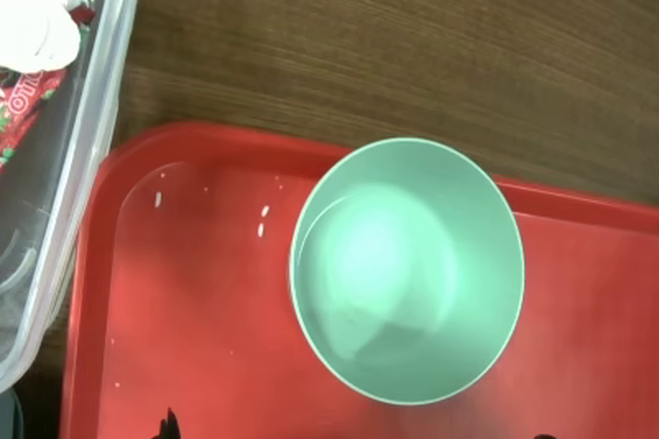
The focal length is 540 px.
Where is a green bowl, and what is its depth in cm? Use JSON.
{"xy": [408, 275], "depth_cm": 29.1}
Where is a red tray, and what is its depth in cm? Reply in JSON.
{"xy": [605, 378], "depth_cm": 34.6}
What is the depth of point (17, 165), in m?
0.219
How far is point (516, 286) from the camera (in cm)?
26.5
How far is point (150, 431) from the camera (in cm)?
23.9
